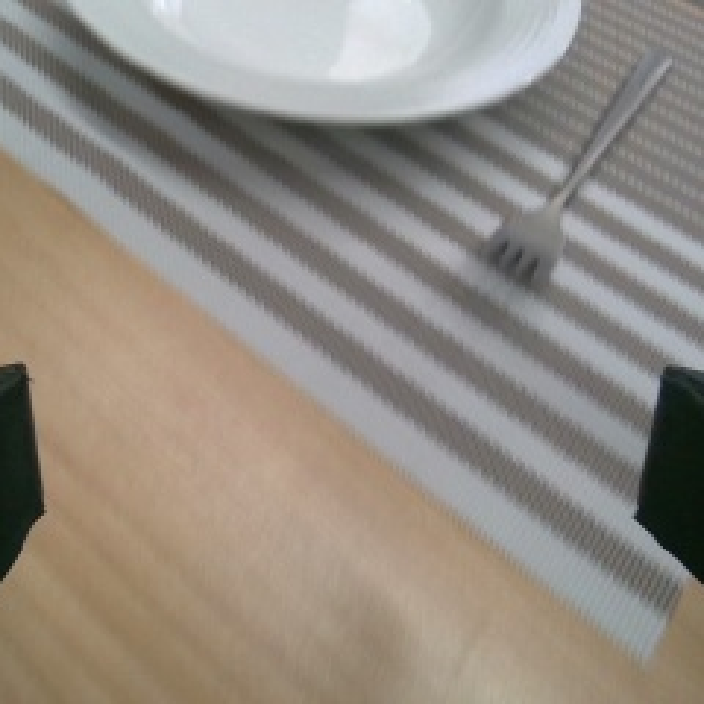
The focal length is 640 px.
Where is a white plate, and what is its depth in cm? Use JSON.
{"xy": [365, 63], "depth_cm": 26.3}
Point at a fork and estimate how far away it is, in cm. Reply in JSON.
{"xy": [529, 239], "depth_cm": 21.9}
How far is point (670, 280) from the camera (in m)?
0.228
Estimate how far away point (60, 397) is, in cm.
18.6
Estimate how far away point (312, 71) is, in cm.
25.7
